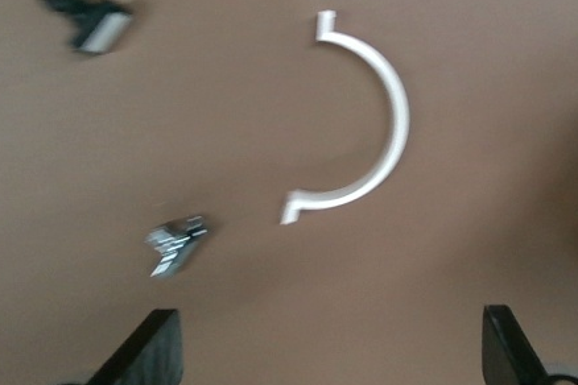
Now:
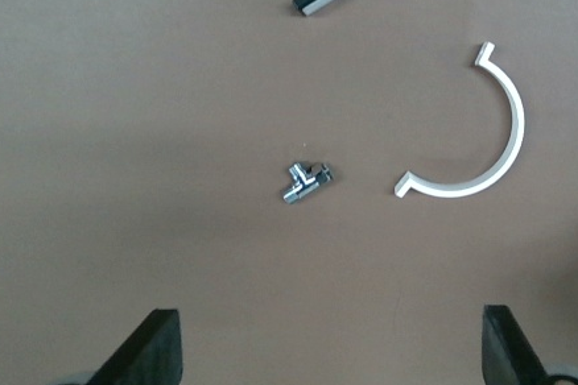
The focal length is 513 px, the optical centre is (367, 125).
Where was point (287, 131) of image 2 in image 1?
[132, 195]
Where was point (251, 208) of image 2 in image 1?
[127, 299]
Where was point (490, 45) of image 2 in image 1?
[328, 13]
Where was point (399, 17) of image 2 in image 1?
[211, 17]
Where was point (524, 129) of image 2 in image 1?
[406, 94]
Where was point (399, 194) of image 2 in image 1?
[291, 219]
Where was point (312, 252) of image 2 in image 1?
[218, 321]
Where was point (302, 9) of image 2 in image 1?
[86, 48]
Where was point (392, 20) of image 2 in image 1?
[205, 23]
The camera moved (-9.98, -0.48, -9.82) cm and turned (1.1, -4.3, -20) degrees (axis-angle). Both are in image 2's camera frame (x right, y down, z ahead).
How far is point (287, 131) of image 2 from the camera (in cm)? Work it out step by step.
Same point in image 1: (132, 195)
Lens distortion: small
Without the rotation = (132, 195) rotated by (-1.1, 4.3, 20) degrees = (165, 127)
Disparity in x = 165 - 287 = -122 px
Pixels from centre = 165 - 367 = -202 px
Depth = (focal length · move right - pixels from centre · move ahead) / disparity = (513 · (-9.98) - (-202) · (-9.82)) / (-122) = (-5119.74 - 1983.64) / (-122) = -7103.38 / (-122) = 58.2 cm
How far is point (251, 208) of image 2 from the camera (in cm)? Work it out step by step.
Same point in image 1: (127, 299)
Lens distortion: small
Without the rotation = (127, 299) rotated by (-1.1, 4.3, 20) degrees = (126, 220)
Disparity in x = 126 - 251 = -125 px
Pixels from centre = 126 - 367 = -241 px
Depth = (focal length · move right - pixels from centre · move ahead) / disparity = (513 · (-9.98) - (-241) · (-9.82)) / (-125) = (-5119.74 - 2366.62) / (-125) = -7486.36 / (-125) = 59.9 cm
